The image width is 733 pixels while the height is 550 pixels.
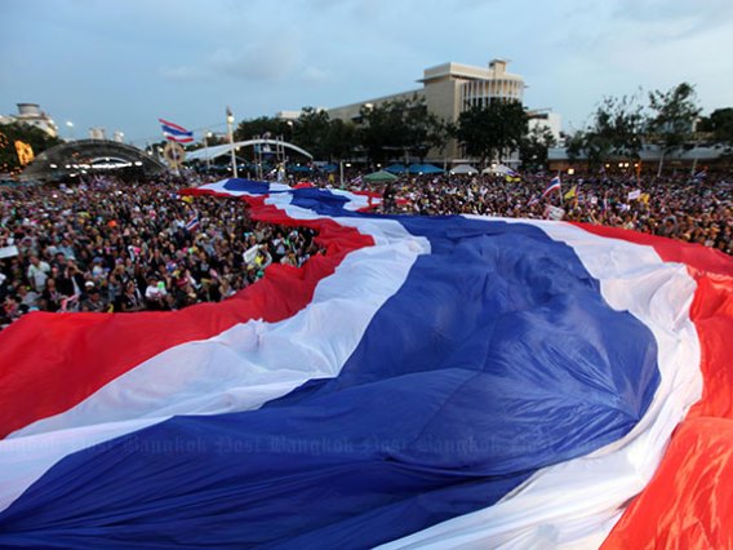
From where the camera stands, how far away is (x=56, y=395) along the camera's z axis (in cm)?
325

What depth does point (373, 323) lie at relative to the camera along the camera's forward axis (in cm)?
411

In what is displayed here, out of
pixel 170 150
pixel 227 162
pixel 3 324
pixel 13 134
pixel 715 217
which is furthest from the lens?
pixel 227 162

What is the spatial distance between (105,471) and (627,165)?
189ft

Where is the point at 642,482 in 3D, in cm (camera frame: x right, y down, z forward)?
(171, 128, 241)

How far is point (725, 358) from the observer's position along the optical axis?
12.7 feet

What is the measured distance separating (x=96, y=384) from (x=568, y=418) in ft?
11.8

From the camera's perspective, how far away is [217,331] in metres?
4.22

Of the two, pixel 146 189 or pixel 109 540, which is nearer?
pixel 109 540

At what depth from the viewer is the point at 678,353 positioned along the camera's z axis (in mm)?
3669

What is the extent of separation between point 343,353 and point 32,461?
7.38ft

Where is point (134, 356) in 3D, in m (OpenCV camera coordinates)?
(-2.03, 0.72, 3.60)

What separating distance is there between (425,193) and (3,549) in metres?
24.4

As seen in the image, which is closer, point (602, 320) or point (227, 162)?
point (602, 320)

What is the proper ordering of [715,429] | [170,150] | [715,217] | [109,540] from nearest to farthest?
[109,540]
[715,429]
[715,217]
[170,150]

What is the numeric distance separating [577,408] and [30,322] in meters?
4.68

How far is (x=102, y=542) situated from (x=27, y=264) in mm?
10607

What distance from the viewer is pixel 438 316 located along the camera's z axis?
4.30m

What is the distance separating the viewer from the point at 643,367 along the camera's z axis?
3.35 m

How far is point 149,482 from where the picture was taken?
87.0 inches

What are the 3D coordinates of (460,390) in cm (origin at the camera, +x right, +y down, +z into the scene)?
(62, 76, 263)

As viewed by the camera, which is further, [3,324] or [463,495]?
[3,324]

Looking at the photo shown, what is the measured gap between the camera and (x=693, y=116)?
3905 cm
